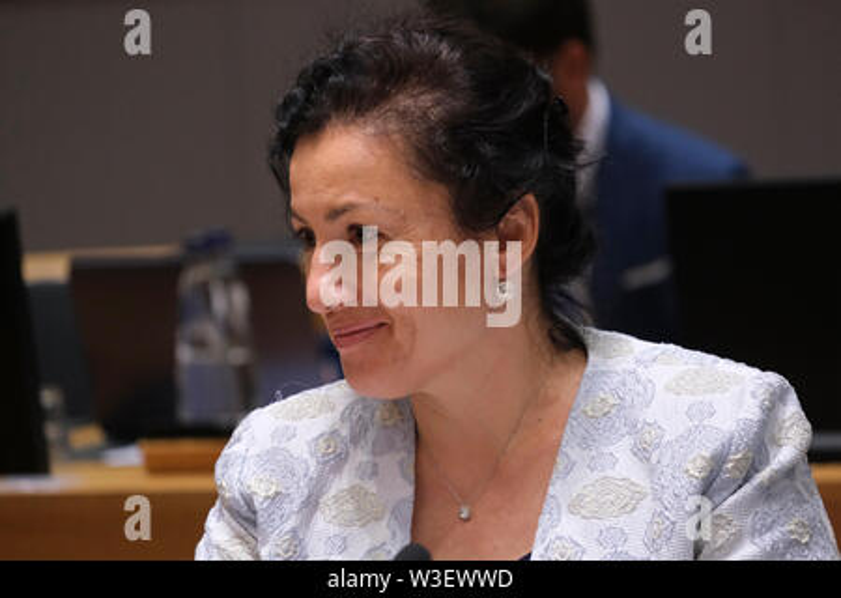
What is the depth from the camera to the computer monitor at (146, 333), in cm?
371.0
